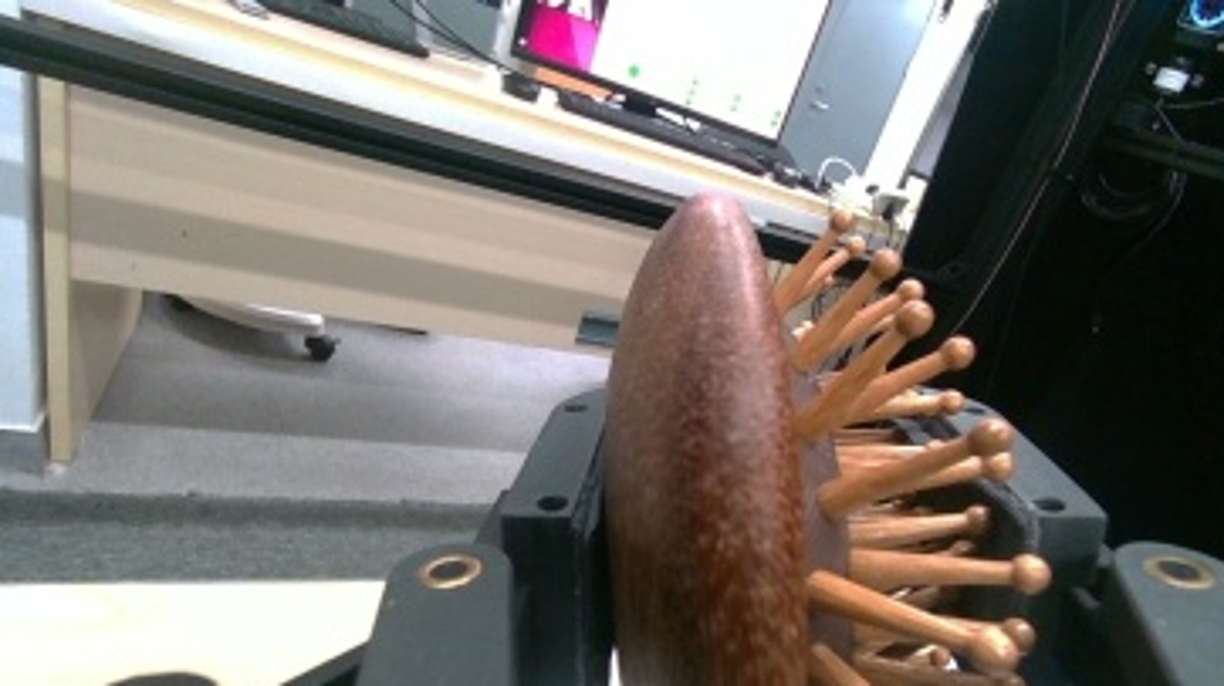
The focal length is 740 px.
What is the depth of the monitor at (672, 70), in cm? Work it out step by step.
Actual size ≈ 54.4 cm
Edges: (552, 70), (803, 70)
Size in pixels = 803 - 552 = 251 px
Distance from the camera = focal length · actual size / size in pixels = 740 · 54.4 / 251 = 160.4 cm
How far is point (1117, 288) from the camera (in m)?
1.272
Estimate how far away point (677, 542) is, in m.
0.069
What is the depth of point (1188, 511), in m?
1.162
